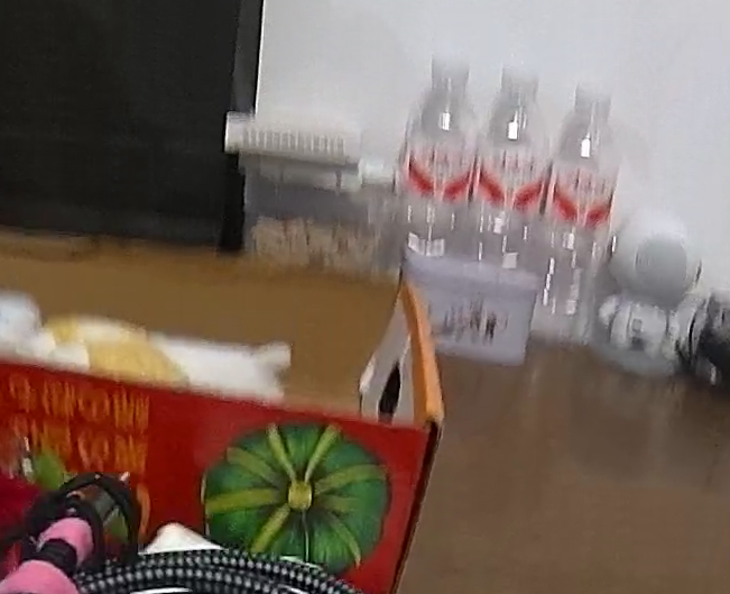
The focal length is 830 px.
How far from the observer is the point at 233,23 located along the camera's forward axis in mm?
601

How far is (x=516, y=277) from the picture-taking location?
63.2 cm

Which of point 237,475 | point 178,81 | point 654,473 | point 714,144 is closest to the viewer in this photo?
point 237,475

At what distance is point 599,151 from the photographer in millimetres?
696

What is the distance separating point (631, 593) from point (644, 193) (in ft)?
1.64

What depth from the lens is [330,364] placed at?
18.62 inches

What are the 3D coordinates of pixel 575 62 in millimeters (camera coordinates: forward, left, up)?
(716, -195, 211)

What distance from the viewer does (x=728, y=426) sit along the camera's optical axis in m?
0.57

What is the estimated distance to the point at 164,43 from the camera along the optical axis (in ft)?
2.01

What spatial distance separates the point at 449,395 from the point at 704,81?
426 millimetres

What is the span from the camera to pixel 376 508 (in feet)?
0.82

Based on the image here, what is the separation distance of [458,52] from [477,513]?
475mm

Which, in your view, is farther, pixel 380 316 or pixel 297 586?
pixel 380 316

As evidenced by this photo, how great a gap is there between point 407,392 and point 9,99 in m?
0.47

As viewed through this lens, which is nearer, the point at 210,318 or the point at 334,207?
the point at 210,318

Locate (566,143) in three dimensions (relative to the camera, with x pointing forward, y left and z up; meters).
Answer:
(0.708, -0.179, 0.135)

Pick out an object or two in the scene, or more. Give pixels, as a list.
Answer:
- coiled black-and-white braided cable (240, 583)

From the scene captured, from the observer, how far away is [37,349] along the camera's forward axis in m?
0.31
